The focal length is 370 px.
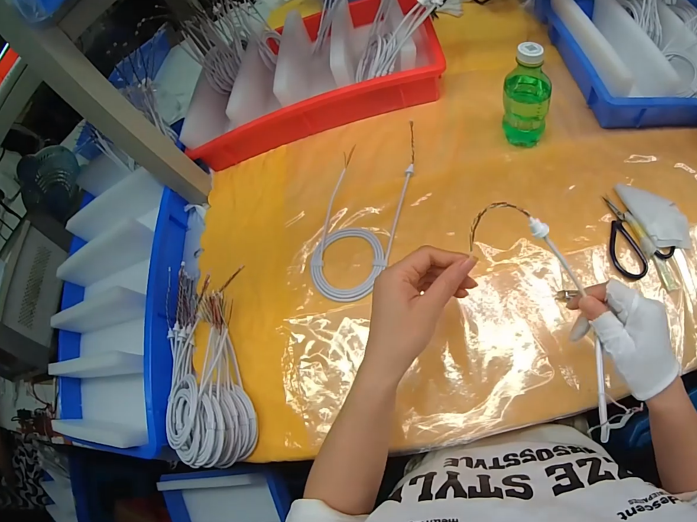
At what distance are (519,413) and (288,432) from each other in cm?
27.6

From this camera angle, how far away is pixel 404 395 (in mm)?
392

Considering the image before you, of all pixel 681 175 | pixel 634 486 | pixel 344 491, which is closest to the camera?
pixel 634 486

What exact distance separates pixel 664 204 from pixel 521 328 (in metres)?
0.263

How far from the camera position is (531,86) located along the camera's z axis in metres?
0.384

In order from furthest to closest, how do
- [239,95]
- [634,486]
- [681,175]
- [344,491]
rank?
[239,95] → [681,175] → [344,491] → [634,486]

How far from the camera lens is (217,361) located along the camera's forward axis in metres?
0.432

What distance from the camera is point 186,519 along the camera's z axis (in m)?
0.684

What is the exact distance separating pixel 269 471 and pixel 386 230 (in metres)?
0.494

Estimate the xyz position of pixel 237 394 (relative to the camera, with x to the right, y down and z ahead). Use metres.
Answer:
(-0.152, 0.165, 0.436)

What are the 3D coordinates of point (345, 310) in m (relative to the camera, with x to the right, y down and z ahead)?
(-0.005, 0.059, 0.443)

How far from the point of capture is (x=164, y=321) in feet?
1.618

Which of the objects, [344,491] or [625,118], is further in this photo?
[625,118]

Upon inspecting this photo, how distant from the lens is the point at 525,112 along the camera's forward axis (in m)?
0.391

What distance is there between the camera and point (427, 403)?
14.88 inches

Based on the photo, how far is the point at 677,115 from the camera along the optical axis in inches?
13.31

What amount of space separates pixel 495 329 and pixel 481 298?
0.131 ft

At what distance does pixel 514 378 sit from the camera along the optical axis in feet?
1.141

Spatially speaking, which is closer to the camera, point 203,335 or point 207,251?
point 203,335

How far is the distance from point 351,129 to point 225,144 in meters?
0.206

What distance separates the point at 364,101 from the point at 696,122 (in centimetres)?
51.7

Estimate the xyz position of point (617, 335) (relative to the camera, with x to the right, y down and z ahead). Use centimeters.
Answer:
(20.2, 5.7, 21.9)

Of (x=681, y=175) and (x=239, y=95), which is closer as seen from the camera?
(x=681, y=175)
